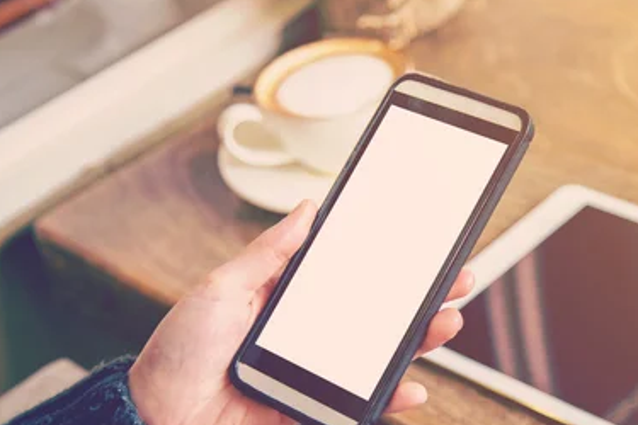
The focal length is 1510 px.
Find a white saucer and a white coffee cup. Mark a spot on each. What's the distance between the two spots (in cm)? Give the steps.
White saucer: pixel (273, 184), depth ≈ 83.6 cm
White coffee cup: pixel (312, 104), depth ≈ 83.1 cm
Offset in the image plane ≈ 4.9 cm
Depth offset = 83.6 - 83.1 = 0.5 cm
Distance = sqrt(offset in the image plane^2 + depth offset^2) = sqrt(4.9^2 + 0.5^2) = 4.9 cm
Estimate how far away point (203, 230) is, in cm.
83.3
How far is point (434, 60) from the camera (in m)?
0.954
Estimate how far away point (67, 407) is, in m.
0.709
